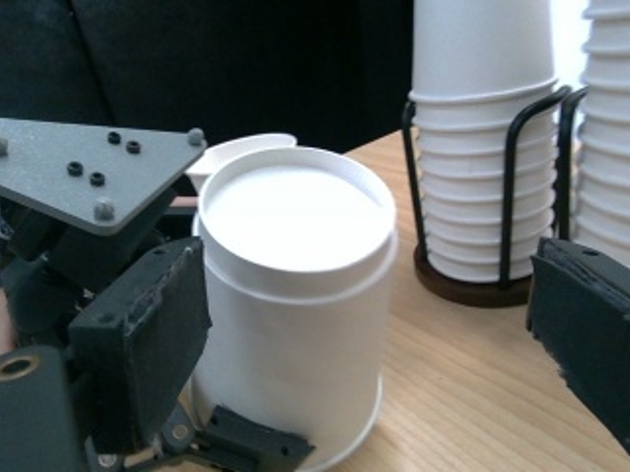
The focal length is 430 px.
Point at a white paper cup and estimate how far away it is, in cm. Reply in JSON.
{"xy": [298, 207], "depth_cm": 13.4}
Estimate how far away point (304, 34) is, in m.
1.30
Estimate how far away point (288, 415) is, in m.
0.16
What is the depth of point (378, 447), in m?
0.21
